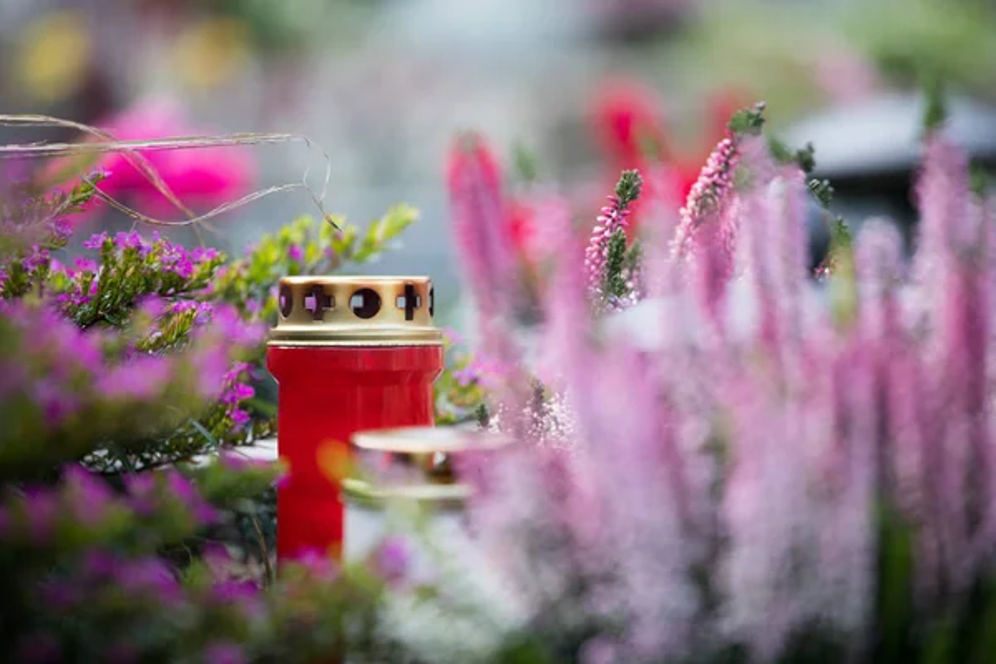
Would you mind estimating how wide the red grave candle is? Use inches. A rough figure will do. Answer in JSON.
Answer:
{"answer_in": 3}
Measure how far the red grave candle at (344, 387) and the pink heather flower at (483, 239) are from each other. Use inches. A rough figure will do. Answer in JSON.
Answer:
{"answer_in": 5}
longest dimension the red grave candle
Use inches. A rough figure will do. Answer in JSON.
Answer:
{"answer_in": 5}
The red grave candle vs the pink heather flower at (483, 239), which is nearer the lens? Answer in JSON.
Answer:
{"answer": "pink heather flower"}
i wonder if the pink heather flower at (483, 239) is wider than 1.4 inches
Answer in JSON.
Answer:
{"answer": false}
